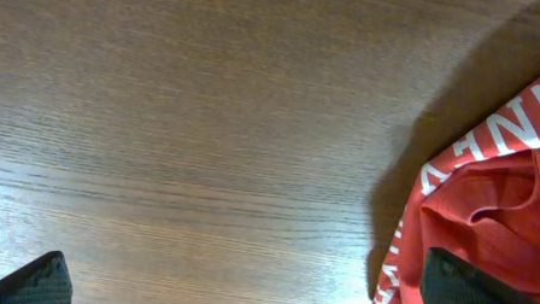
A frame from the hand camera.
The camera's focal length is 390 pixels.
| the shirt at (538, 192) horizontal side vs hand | Right. |
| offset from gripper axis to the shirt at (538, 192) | Right 6.8 in / down 2.4 in. |
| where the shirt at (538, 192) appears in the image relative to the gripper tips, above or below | Above. |
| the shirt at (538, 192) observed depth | 9.1 in. |
